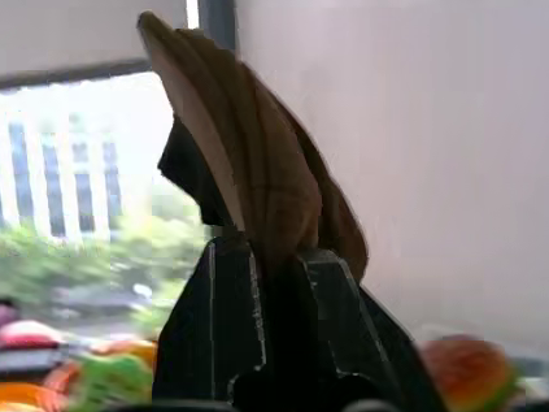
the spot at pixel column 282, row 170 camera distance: 0.10 metres.
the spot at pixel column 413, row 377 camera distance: 0.07 metres.
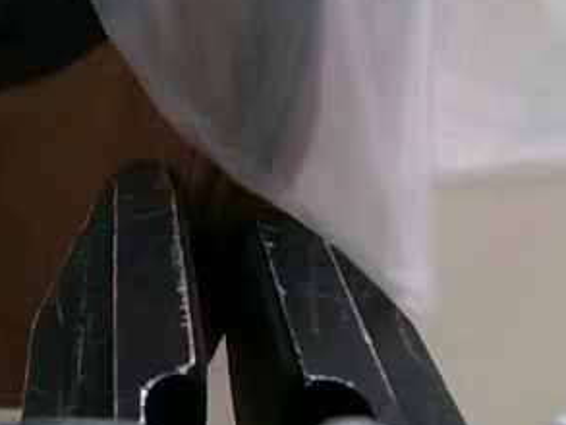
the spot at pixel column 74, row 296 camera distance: 0.07 metres.
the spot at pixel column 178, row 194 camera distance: 0.08 metres.
